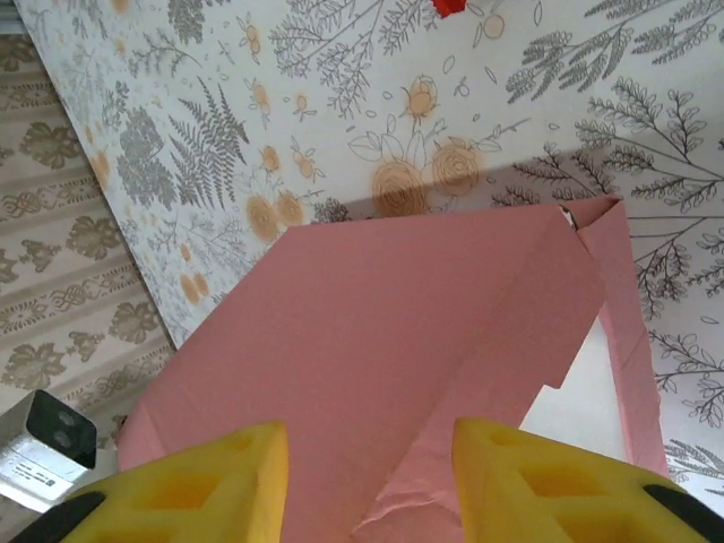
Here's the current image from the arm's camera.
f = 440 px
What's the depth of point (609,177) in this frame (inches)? 7.0 in from the camera.
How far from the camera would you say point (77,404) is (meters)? Maybe 0.627 m.
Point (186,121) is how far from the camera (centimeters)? About 38.0 cm.
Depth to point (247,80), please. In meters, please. Looks like 0.305 m.
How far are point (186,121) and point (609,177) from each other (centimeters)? About 33.8 cm.
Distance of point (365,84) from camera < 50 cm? Yes
